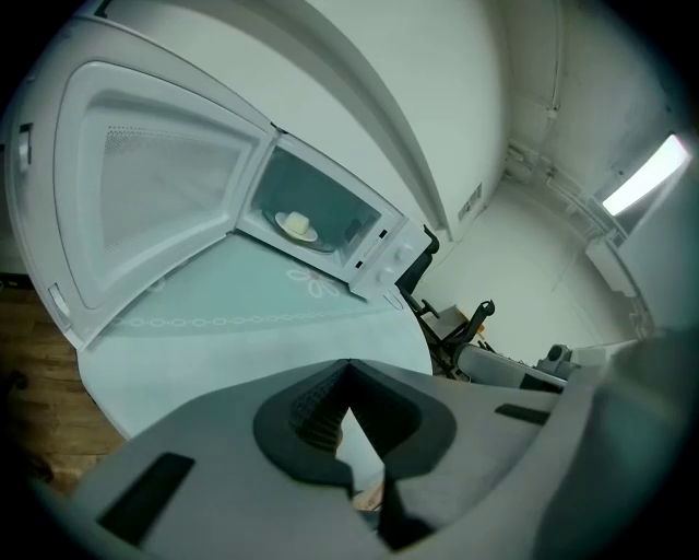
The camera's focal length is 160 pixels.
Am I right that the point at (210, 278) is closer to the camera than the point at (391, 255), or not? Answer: Yes.
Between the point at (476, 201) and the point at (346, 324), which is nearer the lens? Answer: point at (346, 324)
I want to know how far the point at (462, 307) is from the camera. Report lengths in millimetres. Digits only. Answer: 2264
